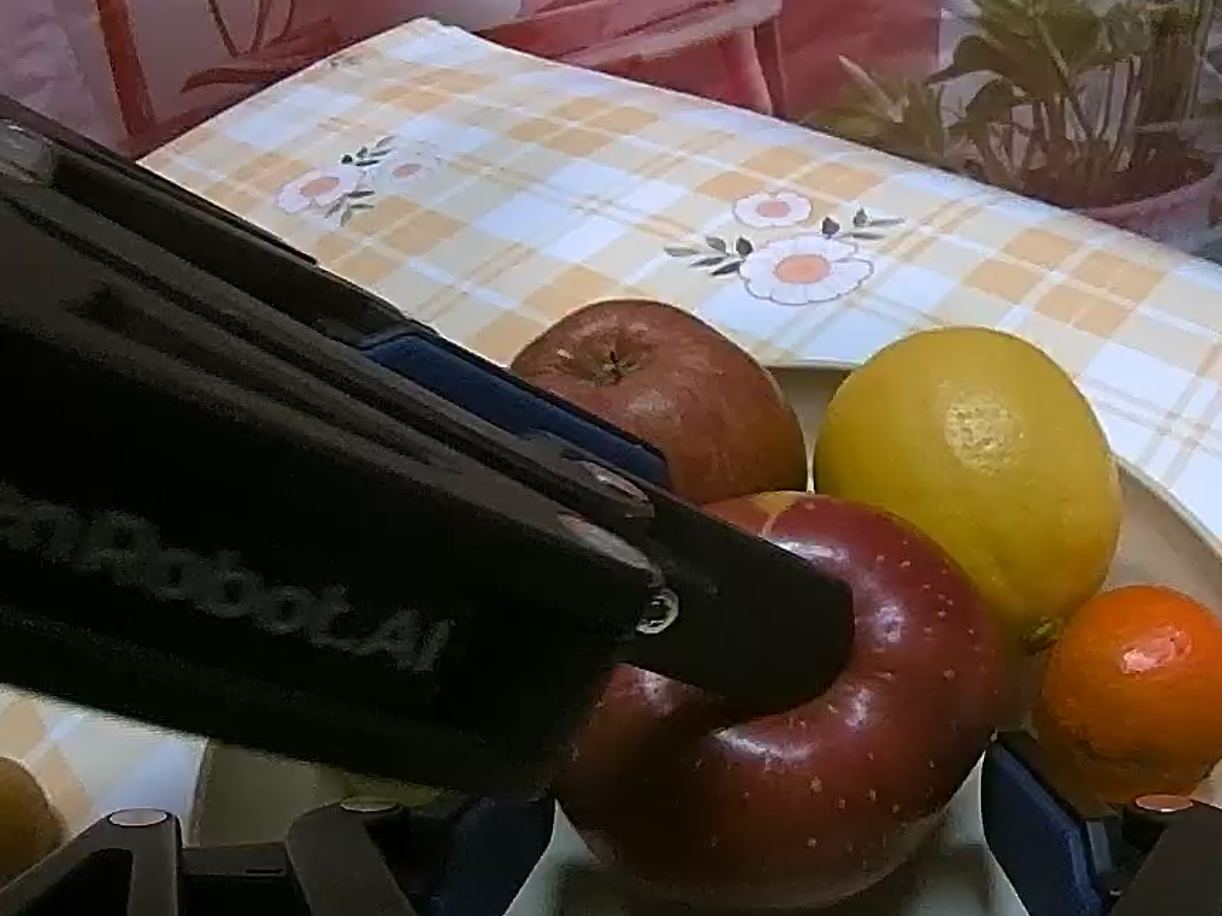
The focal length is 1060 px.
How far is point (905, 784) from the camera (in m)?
0.119
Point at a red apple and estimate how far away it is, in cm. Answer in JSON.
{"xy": [788, 810], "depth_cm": 11.4}
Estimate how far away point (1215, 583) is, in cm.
18.5
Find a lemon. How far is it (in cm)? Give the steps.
Position in the image: (961, 431)
Edges: (859, 367), (1111, 559)
Size in the image = sqrt((1111 - 859)^2 + (559 - 367)^2) = 317 px
True size: about 5.8 cm
Distance from the camera = focal length * true size / size in the image = 1060 * 5.8 / 317 = 19.4 cm
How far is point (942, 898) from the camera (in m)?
0.170
